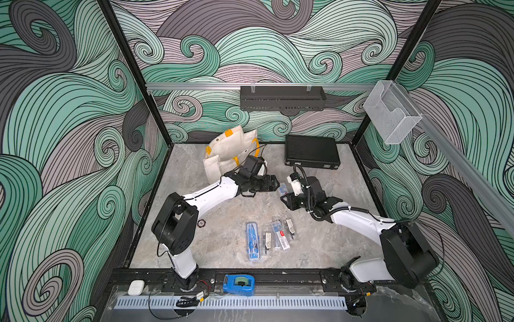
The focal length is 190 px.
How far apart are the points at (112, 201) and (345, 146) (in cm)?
125.8
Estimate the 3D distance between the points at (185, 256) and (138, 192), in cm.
54.4
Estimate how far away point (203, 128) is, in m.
1.219
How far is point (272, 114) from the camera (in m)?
1.119
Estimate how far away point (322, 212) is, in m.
0.642
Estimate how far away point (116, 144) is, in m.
0.803
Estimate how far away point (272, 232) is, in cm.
85.4
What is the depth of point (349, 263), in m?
0.665
